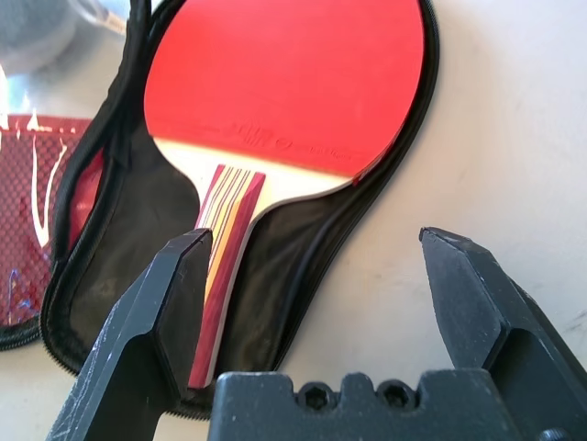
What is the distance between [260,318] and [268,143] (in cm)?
8.3

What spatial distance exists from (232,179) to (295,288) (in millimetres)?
61

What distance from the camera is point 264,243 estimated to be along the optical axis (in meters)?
0.170

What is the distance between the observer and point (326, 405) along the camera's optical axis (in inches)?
2.41

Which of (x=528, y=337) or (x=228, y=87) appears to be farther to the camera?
(x=228, y=87)

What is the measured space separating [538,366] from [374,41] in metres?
0.167

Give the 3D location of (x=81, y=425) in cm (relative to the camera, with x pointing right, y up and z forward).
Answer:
(-3.4, -3.4, 5.9)

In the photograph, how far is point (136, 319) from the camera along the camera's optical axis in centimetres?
7.8

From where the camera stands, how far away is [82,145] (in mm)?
198

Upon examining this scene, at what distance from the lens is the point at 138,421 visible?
74mm

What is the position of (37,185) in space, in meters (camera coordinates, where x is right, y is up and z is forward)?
(-0.144, 0.020, 0.205)

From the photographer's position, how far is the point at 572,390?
65 millimetres

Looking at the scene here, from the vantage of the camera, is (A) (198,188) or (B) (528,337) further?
(A) (198,188)

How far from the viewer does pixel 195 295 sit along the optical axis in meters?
0.106

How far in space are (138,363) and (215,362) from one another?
0.281 feet

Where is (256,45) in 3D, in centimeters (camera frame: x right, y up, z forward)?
(-1.8, 9.7, 20.1)

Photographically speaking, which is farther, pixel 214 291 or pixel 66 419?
pixel 214 291

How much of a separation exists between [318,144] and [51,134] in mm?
161

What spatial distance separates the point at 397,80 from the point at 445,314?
0.391 feet

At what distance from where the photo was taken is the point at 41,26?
22.2cm

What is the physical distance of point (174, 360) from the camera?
0.281 feet
